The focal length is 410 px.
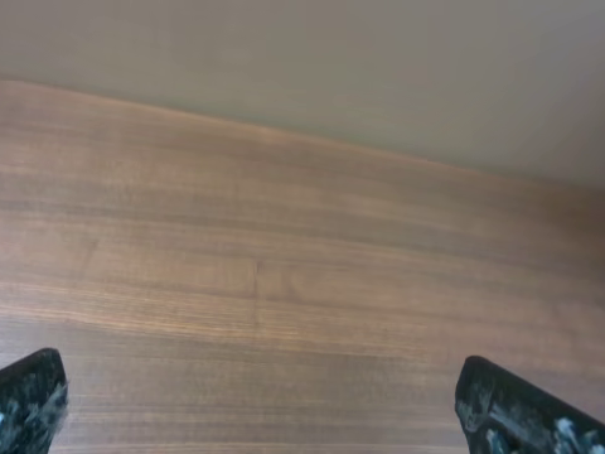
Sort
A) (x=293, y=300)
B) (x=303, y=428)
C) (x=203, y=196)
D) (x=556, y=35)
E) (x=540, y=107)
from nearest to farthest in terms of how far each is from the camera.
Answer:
(x=303, y=428), (x=293, y=300), (x=203, y=196), (x=556, y=35), (x=540, y=107)

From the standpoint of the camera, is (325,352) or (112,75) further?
(112,75)

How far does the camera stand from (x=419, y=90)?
64.5 cm

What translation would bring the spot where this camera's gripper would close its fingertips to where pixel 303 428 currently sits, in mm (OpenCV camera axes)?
(9, 125, 228)

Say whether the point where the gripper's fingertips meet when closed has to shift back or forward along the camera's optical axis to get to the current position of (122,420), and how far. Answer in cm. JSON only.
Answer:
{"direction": "forward", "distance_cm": 18.9}

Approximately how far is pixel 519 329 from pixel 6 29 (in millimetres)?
739

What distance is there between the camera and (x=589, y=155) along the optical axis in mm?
773

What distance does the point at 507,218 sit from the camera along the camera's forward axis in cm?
65.0

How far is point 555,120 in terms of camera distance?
2.334 feet

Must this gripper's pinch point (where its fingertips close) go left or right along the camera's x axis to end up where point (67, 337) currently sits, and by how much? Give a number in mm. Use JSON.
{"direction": "left", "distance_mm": 180}

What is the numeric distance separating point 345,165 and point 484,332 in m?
0.29

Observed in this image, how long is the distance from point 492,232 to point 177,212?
0.44m

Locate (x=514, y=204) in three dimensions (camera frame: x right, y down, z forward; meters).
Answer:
(0.340, -0.035, 0.687)

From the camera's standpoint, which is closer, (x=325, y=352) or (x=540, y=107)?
(x=325, y=352)

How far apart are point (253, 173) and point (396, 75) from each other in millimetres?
269

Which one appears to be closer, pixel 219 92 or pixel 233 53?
pixel 233 53

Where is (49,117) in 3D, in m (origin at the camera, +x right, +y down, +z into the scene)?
(-0.327, -0.141, 0.499)

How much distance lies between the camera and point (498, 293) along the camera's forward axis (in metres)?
0.52

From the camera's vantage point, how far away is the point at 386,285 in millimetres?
466

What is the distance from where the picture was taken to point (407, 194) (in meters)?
0.61

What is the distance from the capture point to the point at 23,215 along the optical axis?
38.1 centimetres

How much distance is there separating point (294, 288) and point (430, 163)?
40.0cm

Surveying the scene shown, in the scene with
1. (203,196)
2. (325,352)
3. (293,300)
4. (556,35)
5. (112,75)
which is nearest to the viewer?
(325,352)

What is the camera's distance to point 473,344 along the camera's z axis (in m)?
0.44

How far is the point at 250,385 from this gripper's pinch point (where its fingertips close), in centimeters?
26.0

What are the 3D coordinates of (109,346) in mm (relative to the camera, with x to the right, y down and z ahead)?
(-158, 97, 319)

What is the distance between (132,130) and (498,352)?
1.683 ft
